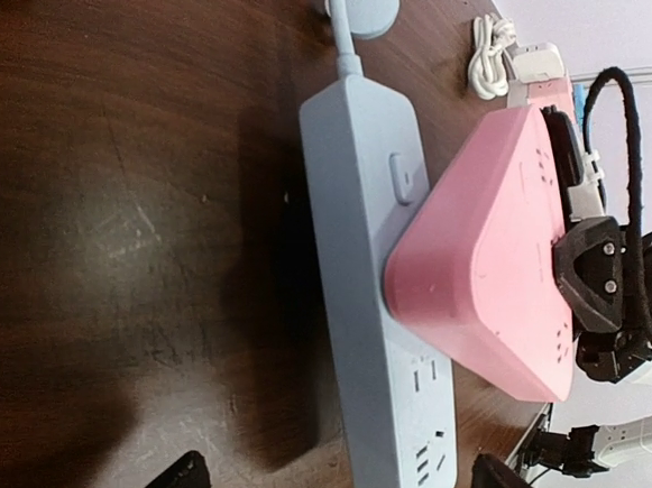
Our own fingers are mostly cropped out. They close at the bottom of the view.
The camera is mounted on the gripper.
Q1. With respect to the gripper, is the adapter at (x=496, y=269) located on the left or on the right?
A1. right

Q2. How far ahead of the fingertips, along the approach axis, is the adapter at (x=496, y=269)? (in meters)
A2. 0.032

